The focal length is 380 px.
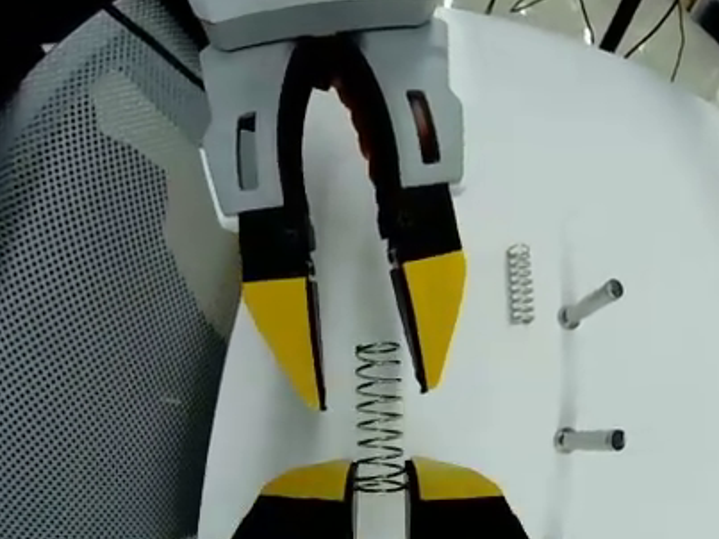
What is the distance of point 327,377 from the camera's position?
0.21m

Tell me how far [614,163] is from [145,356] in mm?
407

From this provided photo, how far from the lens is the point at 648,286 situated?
0.768ft

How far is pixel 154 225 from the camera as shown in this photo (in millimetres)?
206

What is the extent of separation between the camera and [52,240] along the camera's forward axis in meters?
0.15

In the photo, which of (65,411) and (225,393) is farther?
(225,393)

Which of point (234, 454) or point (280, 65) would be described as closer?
point (280, 65)

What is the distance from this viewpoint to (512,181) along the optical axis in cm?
27.2

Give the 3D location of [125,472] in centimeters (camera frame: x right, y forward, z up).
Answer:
(-14.3, 17.2, -11.9)

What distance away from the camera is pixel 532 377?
8.29 inches

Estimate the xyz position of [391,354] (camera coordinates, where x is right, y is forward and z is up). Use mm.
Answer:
(19, 220, -50)

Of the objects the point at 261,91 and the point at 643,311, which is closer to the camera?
the point at 261,91

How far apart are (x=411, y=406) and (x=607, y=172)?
0.27 meters

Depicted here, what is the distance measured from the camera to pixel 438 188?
0.378 ft

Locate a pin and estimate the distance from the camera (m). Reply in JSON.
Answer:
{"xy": [589, 300], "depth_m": 0.193}

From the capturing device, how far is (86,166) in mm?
158

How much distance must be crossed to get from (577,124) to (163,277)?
1.226 ft

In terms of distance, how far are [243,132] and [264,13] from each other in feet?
0.13
